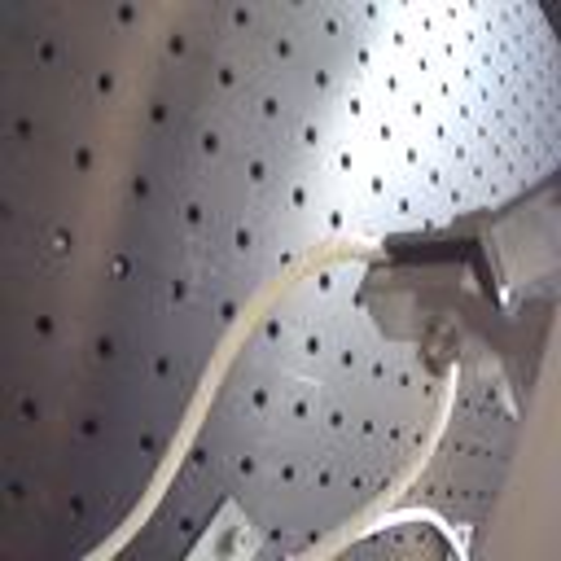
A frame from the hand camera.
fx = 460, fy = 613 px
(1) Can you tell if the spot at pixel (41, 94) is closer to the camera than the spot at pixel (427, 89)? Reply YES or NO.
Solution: YES.
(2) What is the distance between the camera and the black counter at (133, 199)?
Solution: About 0.170 m.
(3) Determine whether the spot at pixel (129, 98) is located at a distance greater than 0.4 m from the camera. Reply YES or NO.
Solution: NO.
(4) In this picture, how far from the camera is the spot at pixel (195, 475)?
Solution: About 0.187 m.
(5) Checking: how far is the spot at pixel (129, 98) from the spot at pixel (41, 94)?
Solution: About 0.035 m.
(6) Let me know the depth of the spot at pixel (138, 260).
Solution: About 0.172 m.
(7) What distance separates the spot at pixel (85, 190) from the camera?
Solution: About 0.159 m.
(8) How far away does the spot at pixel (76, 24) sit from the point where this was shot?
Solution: About 0.153 m.
